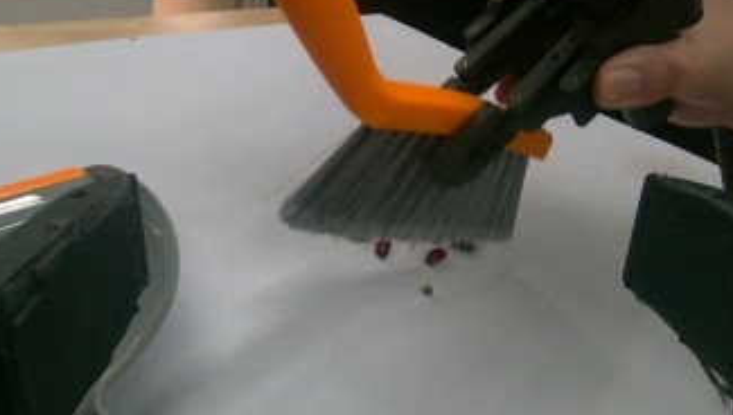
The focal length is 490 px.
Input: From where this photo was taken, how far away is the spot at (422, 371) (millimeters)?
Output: 221 mm
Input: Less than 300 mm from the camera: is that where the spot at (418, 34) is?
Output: No
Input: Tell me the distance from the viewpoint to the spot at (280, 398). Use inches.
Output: 7.5 in
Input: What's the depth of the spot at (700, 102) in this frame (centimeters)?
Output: 22.8 cm
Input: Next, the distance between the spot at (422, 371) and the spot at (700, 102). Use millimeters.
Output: 173 mm
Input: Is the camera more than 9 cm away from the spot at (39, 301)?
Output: No
